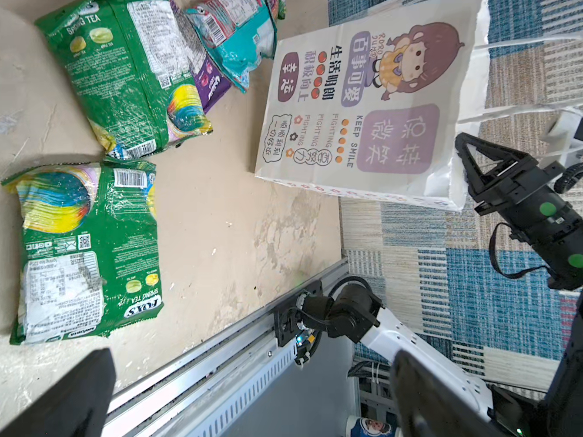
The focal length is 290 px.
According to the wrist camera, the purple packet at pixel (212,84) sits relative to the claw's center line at 0.041 meters up.
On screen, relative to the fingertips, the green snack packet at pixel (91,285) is higher.
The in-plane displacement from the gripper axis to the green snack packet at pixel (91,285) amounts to 0.135 meters left and 0.087 meters down.
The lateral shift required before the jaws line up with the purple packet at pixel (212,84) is 0.045 meters left.
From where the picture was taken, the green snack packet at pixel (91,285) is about 0.252 meters away.
